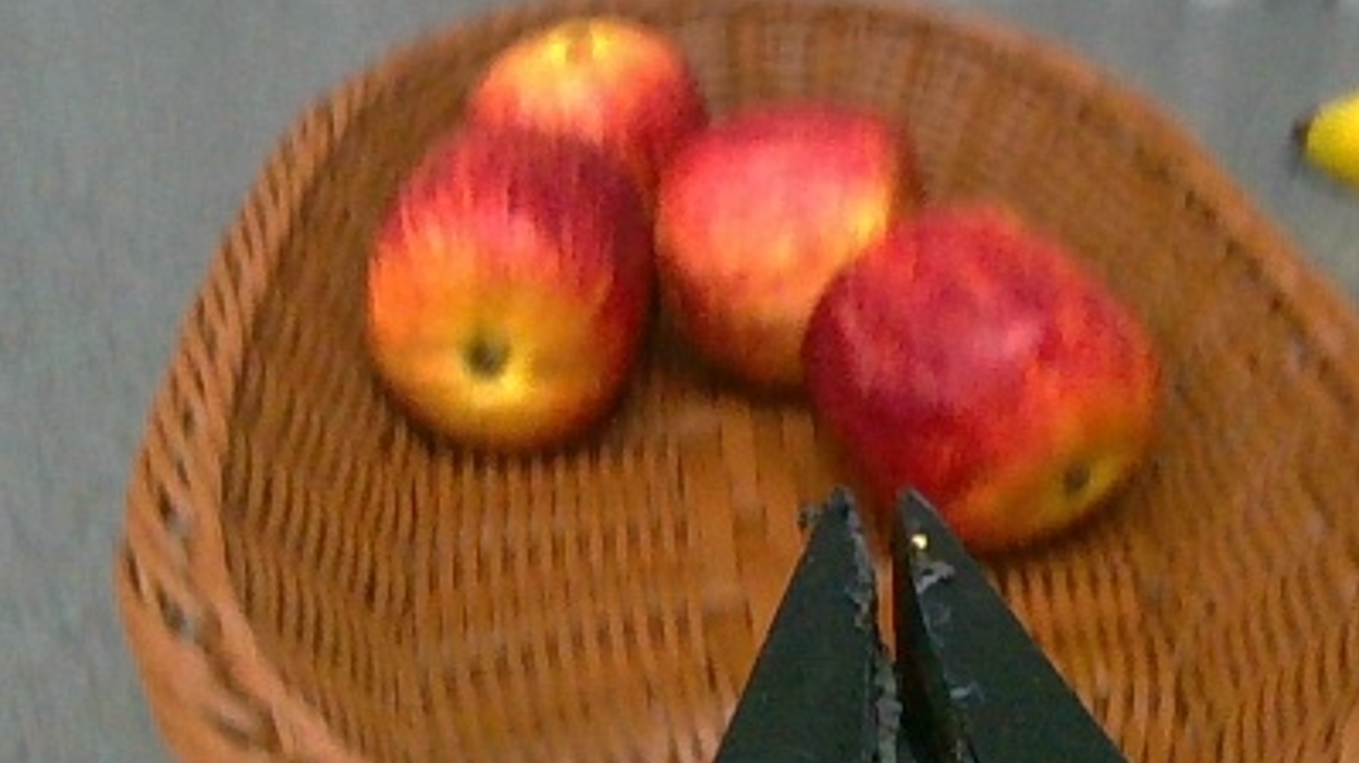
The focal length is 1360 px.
How wide do my fingers need to spread to hold the streaked apple near (x=979, y=369)?
(1) 2.5 in
(2) 7.9 in
(3) 4.5 in
1
What's the z-distance of the streaked apple near (x=979, y=369) from the camera?
(1) 6.2 in
(2) 17.7 in
(3) 10.4 in
3
Tell me how far into the scene the apple basket sits, measured from the camera.
(1) 10.3 in
(2) 15.6 in
1
